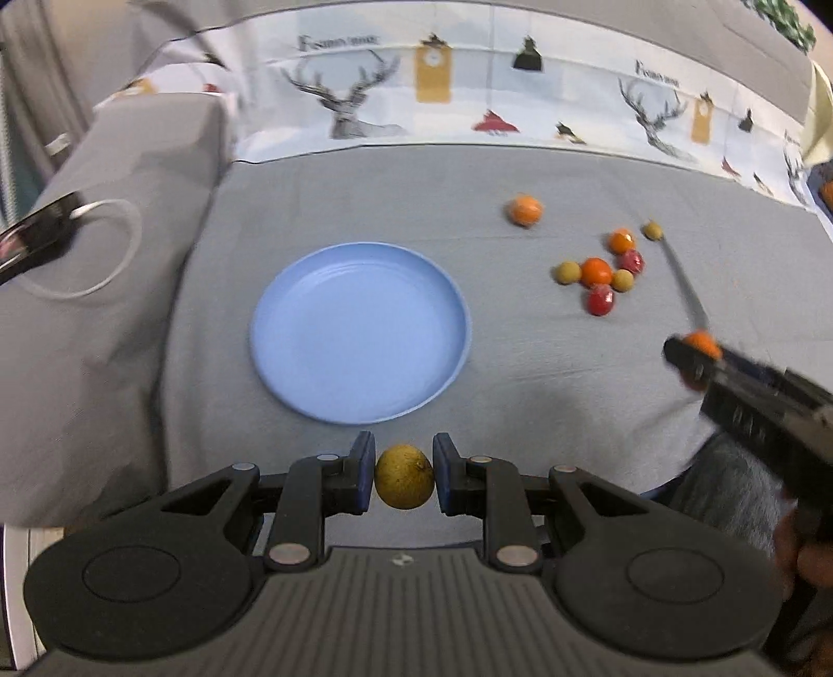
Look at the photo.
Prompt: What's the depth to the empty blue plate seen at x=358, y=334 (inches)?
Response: 14.2 inches

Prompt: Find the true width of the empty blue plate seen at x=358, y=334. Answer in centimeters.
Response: 19.9 centimeters

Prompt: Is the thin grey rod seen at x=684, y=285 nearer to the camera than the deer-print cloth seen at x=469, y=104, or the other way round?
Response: the thin grey rod

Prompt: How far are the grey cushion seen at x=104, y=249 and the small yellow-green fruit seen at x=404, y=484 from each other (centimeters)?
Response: 31.3 centimeters

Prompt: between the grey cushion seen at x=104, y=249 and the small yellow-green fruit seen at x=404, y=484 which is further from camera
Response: the grey cushion

